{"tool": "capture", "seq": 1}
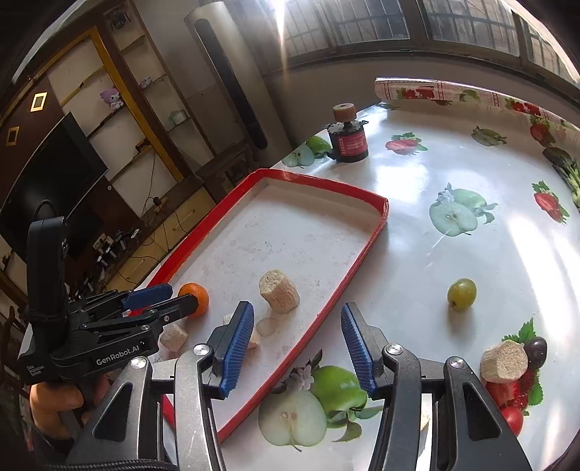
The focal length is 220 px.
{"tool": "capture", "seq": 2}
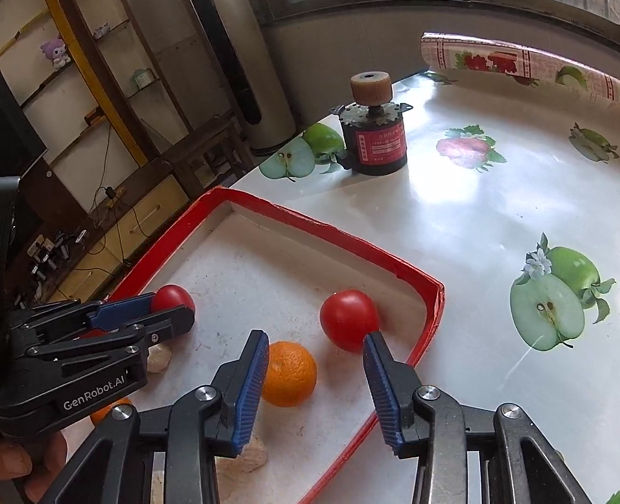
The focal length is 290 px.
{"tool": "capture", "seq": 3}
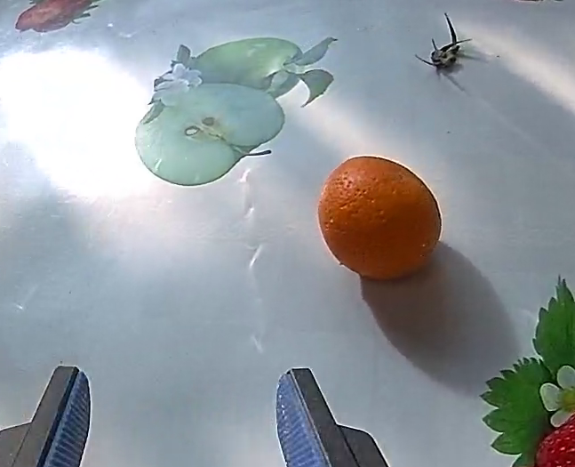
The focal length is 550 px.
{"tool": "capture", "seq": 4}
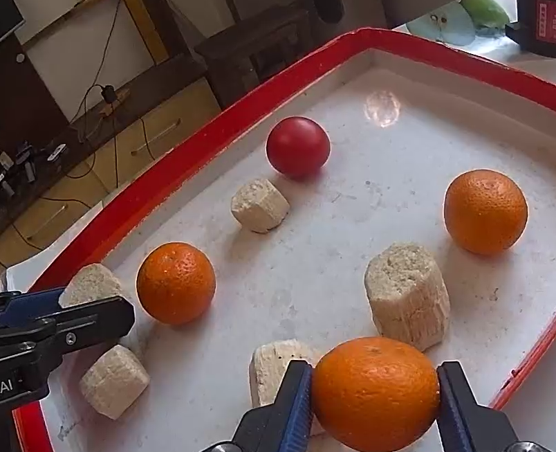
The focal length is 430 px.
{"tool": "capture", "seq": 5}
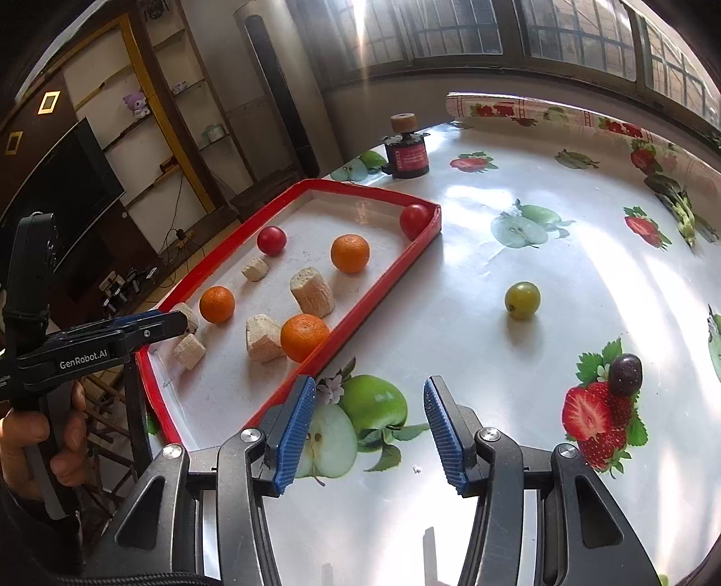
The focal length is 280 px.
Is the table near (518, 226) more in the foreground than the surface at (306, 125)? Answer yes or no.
Yes.

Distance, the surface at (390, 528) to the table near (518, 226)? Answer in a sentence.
A string stretched from the surface at (390, 528) to the table near (518, 226) would measure 28 centimetres.

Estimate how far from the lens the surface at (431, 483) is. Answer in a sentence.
From the viewpoint of this photo, the surface at (431, 483) is 13 centimetres away.

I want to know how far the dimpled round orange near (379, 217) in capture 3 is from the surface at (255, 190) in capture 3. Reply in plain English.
Straight-line distance, the dimpled round orange near (379, 217) in capture 3 to the surface at (255, 190) in capture 3: 6 centimetres.

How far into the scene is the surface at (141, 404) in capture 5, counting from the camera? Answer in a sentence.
The surface at (141, 404) in capture 5 is at a depth of 18 centimetres.

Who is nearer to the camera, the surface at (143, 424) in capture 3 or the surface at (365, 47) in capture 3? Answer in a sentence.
Of the surface at (143, 424) in capture 3 and the surface at (365, 47) in capture 3, the lower depth value goes to the surface at (143, 424) in capture 3.

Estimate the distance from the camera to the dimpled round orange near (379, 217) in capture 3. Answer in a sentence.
By my estimate, the dimpled round orange near (379, 217) in capture 3 is 14 centimetres from the camera.

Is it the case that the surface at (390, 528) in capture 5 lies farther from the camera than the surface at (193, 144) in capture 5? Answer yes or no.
No.

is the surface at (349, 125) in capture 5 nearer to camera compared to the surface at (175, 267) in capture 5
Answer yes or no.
No.

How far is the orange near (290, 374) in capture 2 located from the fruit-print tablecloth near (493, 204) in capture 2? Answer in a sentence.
The real-world distance between the orange near (290, 374) in capture 2 and the fruit-print tablecloth near (493, 204) in capture 2 is approximately 20 centimetres.

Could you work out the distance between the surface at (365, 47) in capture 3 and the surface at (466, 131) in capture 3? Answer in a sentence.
Measured in 3D, the distance from the surface at (365, 47) in capture 3 to the surface at (466, 131) in capture 3 is 7 centimetres.

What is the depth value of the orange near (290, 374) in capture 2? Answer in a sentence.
The orange near (290, 374) in capture 2 appears at a camera distance of 13 centimetres.

